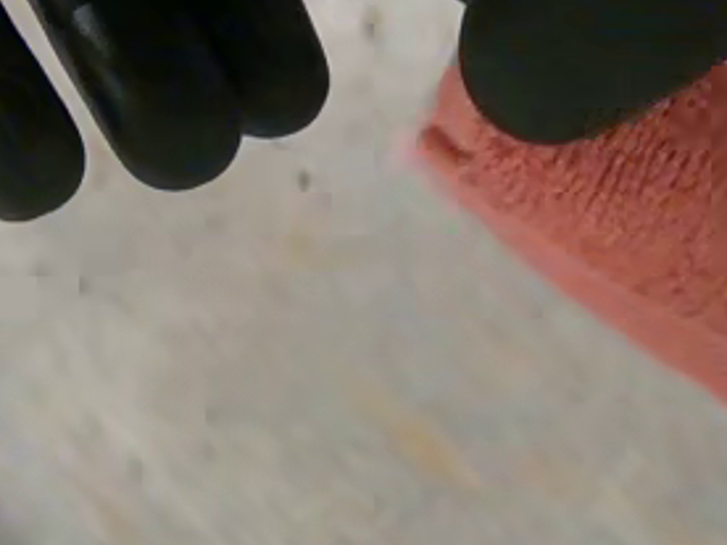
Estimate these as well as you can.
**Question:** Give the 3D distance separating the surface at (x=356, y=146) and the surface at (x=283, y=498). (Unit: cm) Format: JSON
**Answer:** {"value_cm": 20.4}

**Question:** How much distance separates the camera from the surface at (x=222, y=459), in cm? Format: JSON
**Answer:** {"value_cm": 59.5}

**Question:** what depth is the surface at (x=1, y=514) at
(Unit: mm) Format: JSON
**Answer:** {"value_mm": 634}

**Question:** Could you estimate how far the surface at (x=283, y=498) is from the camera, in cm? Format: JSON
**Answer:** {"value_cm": 57.9}

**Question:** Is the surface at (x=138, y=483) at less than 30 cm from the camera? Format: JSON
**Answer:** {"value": false}

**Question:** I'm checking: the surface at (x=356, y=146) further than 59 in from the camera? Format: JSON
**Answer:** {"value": false}

